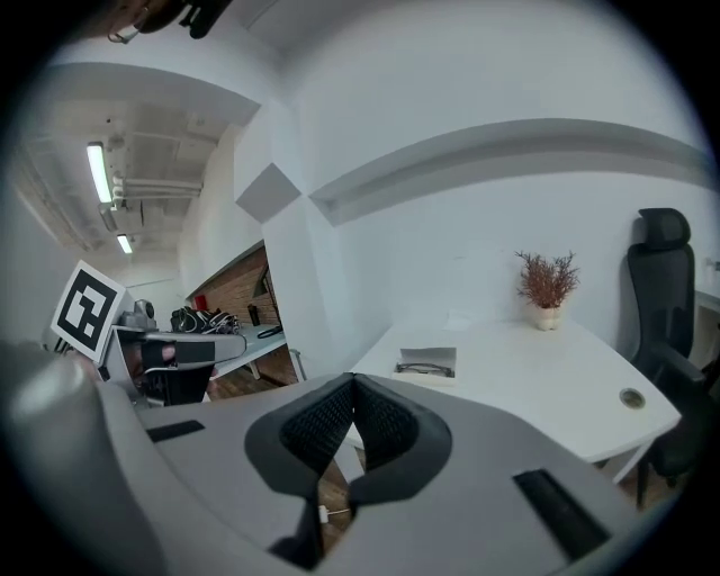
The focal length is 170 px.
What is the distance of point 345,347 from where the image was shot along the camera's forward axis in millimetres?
865

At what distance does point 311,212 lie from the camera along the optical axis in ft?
2.509

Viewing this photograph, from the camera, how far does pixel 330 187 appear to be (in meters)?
0.716

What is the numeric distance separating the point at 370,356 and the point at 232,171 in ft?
6.283

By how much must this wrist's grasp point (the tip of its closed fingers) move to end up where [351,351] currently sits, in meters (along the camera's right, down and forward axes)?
(-0.031, 0.287, 0.792)

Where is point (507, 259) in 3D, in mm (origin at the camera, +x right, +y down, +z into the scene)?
(579, -118, 528)

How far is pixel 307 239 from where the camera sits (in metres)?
0.762

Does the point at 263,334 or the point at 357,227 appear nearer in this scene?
the point at 357,227

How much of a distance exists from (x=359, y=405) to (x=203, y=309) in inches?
150.92

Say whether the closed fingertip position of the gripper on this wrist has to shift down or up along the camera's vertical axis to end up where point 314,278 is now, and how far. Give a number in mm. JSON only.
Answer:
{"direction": "up", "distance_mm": 106}

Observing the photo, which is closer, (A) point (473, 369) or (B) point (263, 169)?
(A) point (473, 369)

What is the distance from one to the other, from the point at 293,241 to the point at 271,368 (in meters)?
1.504

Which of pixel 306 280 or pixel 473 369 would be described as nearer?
pixel 473 369

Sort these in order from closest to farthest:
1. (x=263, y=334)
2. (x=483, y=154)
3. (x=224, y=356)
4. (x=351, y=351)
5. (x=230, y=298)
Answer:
(x=224, y=356) < (x=483, y=154) < (x=351, y=351) < (x=263, y=334) < (x=230, y=298)

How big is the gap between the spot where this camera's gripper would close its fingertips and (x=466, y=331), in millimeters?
652

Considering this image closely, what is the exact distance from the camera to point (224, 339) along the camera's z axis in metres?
0.143

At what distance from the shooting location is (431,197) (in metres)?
0.630

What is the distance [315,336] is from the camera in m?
0.847

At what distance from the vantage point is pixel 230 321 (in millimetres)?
1208

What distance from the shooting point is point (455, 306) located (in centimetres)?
66.5

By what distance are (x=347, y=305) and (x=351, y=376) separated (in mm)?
811

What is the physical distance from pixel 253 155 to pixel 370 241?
762 mm

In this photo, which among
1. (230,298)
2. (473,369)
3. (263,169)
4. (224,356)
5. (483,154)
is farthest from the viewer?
(230,298)

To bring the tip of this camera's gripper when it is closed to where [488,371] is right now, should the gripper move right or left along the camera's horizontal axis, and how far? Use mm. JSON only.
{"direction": "right", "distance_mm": 335}

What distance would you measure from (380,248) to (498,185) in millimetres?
574

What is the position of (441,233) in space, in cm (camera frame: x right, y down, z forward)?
(34.3, -23.2, 64.2)

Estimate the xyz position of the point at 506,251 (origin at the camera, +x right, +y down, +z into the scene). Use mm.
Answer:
(573, -148, 525)
